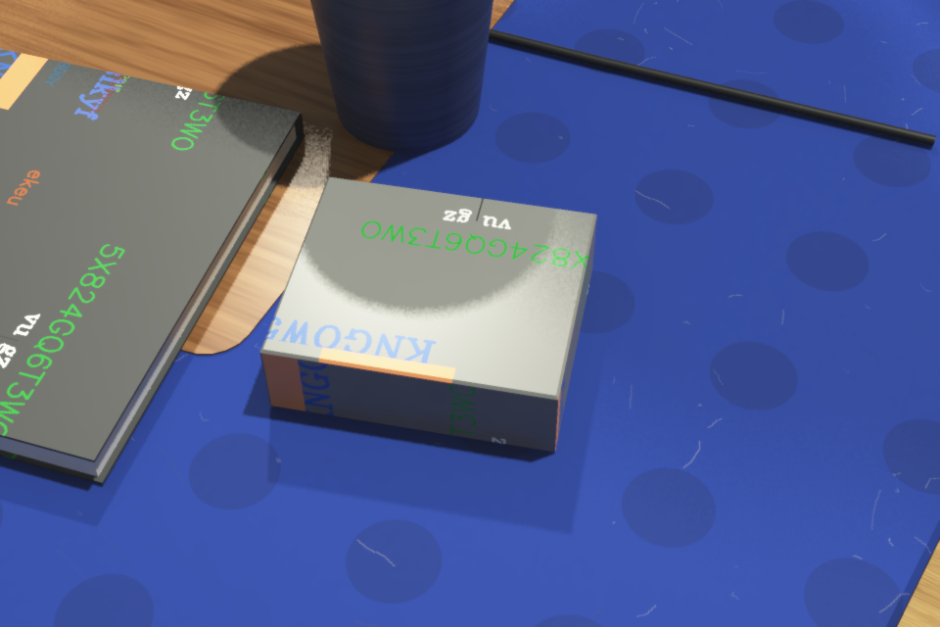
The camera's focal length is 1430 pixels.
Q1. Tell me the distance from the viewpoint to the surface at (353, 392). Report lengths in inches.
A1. 15.9

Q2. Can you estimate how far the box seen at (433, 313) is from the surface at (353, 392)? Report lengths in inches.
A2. 1.3

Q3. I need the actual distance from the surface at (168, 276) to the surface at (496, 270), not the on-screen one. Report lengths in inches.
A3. 4.0

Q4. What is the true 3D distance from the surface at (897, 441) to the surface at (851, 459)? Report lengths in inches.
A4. 0.6

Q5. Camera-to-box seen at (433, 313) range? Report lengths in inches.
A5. 16.0

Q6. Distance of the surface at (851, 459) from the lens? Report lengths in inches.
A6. 15.9

